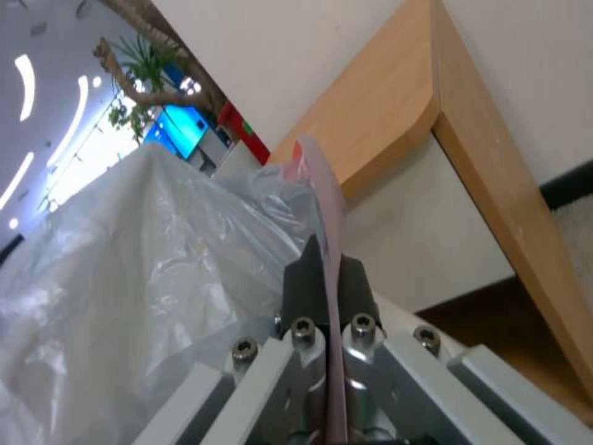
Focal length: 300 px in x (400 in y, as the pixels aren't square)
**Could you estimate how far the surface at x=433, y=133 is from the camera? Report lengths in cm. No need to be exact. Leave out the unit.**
24

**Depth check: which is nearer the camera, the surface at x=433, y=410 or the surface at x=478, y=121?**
surface at x=433, y=410

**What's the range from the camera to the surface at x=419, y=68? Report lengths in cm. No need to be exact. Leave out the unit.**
28

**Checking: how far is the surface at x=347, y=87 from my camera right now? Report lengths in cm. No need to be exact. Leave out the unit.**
47

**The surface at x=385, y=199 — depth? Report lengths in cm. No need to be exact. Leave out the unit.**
29

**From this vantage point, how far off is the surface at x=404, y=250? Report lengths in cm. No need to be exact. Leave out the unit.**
33

